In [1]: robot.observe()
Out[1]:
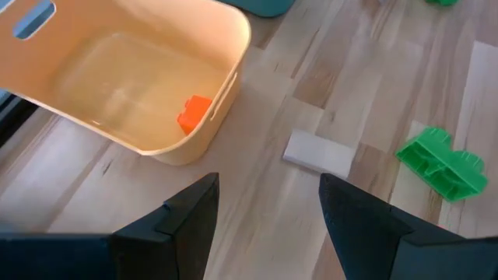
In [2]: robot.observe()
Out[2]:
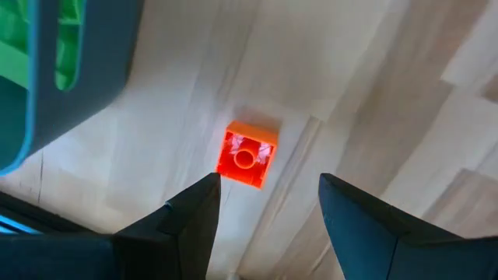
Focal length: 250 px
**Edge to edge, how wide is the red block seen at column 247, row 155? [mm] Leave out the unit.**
33

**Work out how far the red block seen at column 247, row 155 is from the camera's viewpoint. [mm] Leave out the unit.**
157

